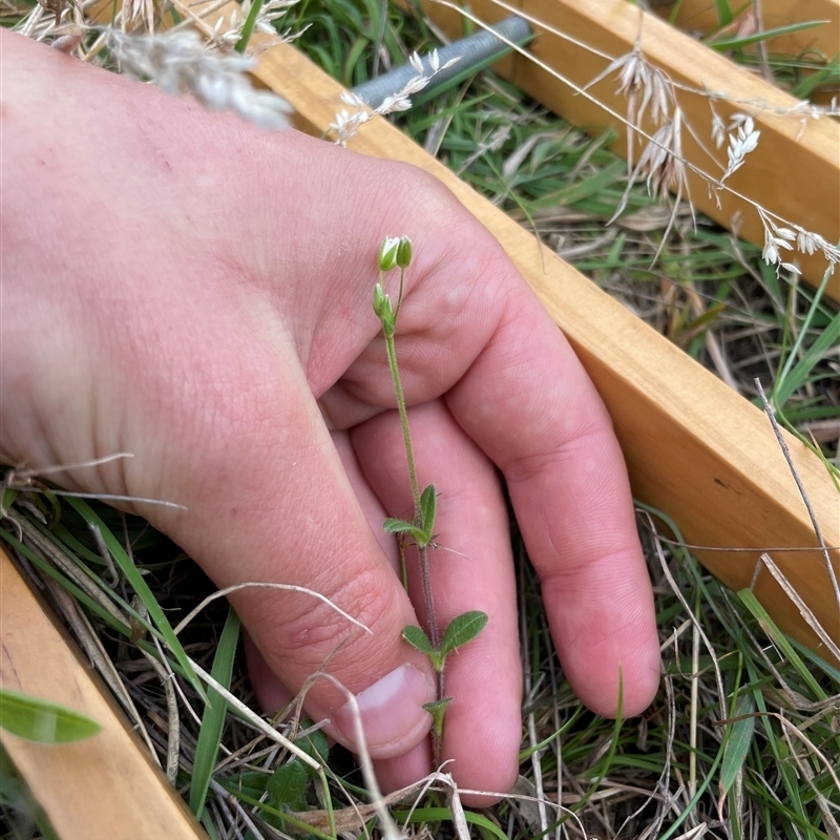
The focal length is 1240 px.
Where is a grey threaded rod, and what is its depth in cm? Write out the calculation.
Pixel: (464, 67)
Edges: (361, 99), (529, 27)
Apparent size = sqrt((529 - 361)**2 + (99 - 27)**2) = 183 px
Physical size ~ 4.5 cm
Depth = focal length * physical size / apparent size = 1240 * 4.5 / 183 = 30.5 cm
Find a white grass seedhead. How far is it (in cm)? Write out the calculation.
Pixel: (198, 74)
Edges: (108, 34), (287, 113)
Apparent size = sqrt((287 - 108)**2 + (113 - 34)**2) = 196 px
Physical size ~ 2.5 cm
Depth = focal length * physical size / apparent size = 1240 * 2.5 / 196 = 15.8 cm
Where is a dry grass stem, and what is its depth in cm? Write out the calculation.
Pixel: (268, 585)
Edges: (182, 618), (369, 627)
Apparent size = sqrt((369 - 182)**2 + (627 - 618)**2) = 187 px
Physical size ~ 3.1 cm
Depth = focal length * physical size / apparent size = 1240 * 3.1 / 187 = 20.6 cm
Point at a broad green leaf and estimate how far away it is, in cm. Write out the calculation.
Pixel: (213, 716)
Edges: (194, 813), (232, 609)
Apparent size = sqrt((232 - 194)**2 + (813 - 609)**2) = 208 px
Physical size ~ 3.7 cm
Depth = focal length * physical size / apparent size = 1240 * 3.7 / 208 = 22.1 cm
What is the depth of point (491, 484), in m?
0.275
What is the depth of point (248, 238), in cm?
21.0
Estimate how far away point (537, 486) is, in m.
0.269
